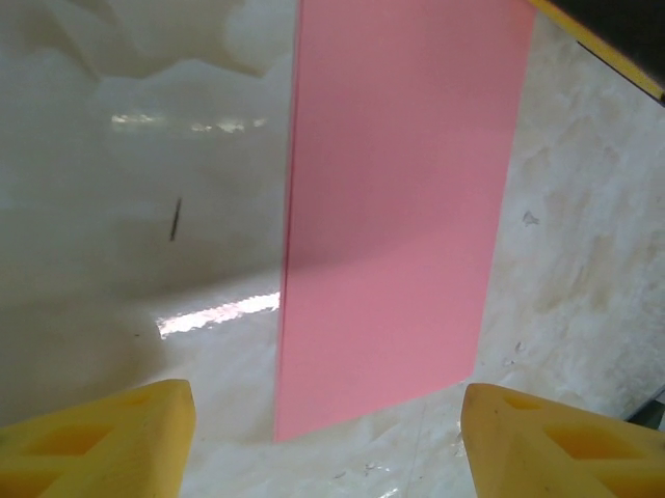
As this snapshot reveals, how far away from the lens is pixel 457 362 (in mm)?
181

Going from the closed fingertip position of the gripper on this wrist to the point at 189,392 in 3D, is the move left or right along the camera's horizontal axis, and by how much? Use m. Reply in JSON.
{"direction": "left", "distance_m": 0.032}

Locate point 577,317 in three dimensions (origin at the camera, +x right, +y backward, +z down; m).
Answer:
(0.150, -0.242, 0.039)

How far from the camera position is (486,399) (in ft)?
0.27

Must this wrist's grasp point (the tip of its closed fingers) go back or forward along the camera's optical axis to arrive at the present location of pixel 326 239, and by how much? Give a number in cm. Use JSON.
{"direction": "forward", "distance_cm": 2.7}

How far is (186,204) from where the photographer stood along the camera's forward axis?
0.311 feet

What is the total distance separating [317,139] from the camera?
0.11 m

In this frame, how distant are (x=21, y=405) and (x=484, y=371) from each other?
18.2 cm

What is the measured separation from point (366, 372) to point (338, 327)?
0.086 ft

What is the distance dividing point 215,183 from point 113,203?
23mm

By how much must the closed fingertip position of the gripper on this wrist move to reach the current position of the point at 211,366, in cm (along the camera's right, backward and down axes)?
(-3.2, -1.8, -0.3)

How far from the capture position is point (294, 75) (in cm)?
10.0

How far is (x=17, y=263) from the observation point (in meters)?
0.08

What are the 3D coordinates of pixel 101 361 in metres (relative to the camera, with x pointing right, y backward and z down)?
(-0.052, -0.094, 0.025)

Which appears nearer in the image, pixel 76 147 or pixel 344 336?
pixel 76 147

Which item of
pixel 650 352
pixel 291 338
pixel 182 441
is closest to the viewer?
pixel 182 441

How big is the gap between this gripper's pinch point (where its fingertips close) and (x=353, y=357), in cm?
4.9

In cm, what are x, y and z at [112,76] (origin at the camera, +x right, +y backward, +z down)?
(-4.2, -7.9, -3.5)

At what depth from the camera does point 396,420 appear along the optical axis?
16.7cm

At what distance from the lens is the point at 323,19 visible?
0.10m

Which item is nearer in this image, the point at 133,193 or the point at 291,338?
the point at 133,193

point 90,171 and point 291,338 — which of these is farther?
point 291,338

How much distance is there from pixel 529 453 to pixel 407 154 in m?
0.09

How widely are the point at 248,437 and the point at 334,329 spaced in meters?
0.04

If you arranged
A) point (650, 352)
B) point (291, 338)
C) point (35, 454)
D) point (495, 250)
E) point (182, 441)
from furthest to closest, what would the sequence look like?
point (650, 352) → point (495, 250) → point (291, 338) → point (182, 441) → point (35, 454)

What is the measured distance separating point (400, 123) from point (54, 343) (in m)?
0.11

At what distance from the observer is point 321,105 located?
0.350 feet
